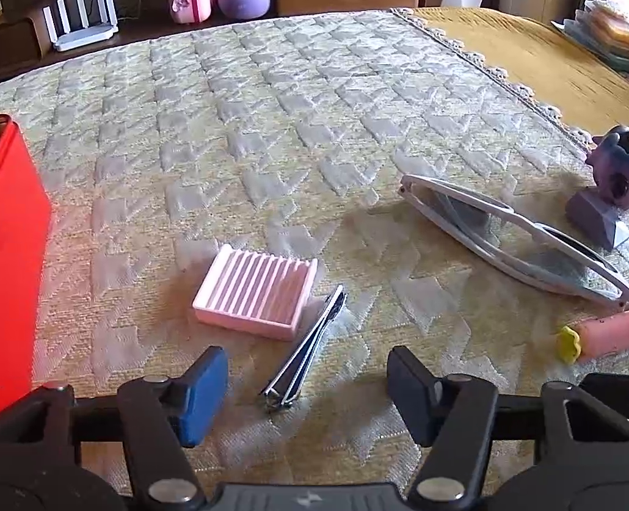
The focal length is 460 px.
<question>Give the depth of pixel [57, 314] relative to the camera.</question>
<answer>182 mm</answer>
<question>Estimate the camera's range to pixel [522, 301].</question>
<answer>185 mm</answer>
<question>From the camera's point of view, is pixel [63, 328] more than 100 mm away? True or false?</question>
<answer>true</answer>
<question>What's the range from the camera to pixel [68, 347]?</question>
<answer>170 mm</answer>
<question>Compute the depth of pixel [392, 90] in camera coordinates.</question>
<answer>318 mm</answer>
